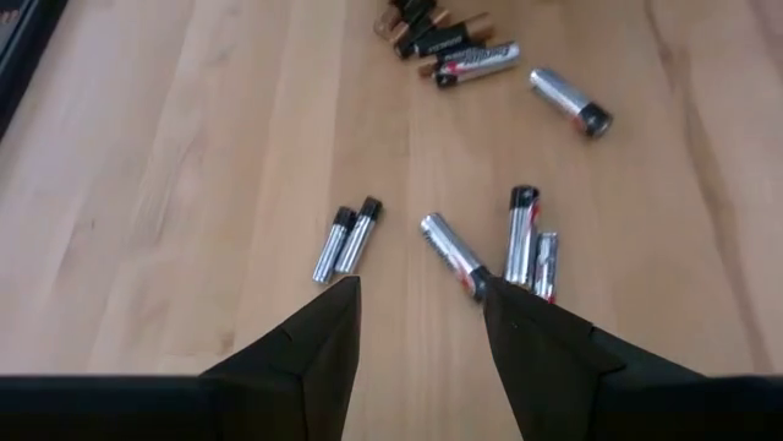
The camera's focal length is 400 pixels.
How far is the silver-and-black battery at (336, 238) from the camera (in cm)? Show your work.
Physical span ≈ 4.2 cm
Edge pixels: (318, 282), (349, 208)
Apparent span = √((349 - 318)² + (282 - 208)²) = 80 px
Distance = focal length × physical span / apparent span = 400 × 4.2 / 80 = 21.0 cm
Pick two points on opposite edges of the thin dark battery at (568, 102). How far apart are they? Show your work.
Physical span ≈ 5.1 cm
Edge pixels: (531, 74), (605, 130)
Apparent span = √((605 - 531)² + (130 - 74)²) = 93 px
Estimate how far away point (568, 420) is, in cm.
6.7
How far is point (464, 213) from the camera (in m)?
0.206
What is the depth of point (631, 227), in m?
0.183
